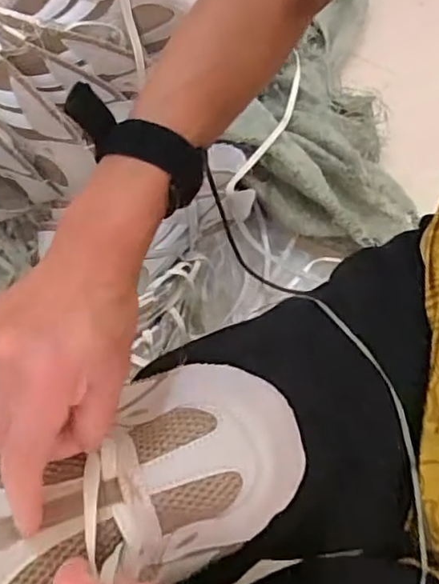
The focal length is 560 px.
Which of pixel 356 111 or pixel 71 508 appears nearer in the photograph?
pixel 71 508

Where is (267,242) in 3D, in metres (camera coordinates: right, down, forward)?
(0.058, -0.068, 0.744)

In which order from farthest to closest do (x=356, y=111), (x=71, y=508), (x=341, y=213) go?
(x=356, y=111) → (x=341, y=213) → (x=71, y=508)

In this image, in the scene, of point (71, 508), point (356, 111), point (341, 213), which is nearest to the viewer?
point (71, 508)

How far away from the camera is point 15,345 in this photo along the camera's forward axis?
0.754 ft

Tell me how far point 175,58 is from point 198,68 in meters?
0.017

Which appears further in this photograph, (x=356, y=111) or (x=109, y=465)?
(x=356, y=111)

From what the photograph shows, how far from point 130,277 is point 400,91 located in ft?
2.499

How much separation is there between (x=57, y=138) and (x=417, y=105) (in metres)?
0.615

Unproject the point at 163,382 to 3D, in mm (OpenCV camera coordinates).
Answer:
(-34, 49, 326)

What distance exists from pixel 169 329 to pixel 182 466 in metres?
0.306

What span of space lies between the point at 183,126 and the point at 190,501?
183mm

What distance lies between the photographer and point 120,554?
0.272m

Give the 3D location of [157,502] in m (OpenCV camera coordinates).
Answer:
(-0.032, 0.096, 0.277)

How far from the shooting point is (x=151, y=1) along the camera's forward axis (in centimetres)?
48.2

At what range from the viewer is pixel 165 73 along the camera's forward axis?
28.8 centimetres

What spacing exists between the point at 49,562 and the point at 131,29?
0.436m

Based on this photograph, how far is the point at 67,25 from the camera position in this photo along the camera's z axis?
0.471 m

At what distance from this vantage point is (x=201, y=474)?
27.9 cm

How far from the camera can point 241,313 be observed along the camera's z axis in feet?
2.313

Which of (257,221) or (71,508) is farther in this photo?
(257,221)

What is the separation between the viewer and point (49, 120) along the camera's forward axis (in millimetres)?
485

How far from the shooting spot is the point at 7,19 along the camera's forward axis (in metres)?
0.447
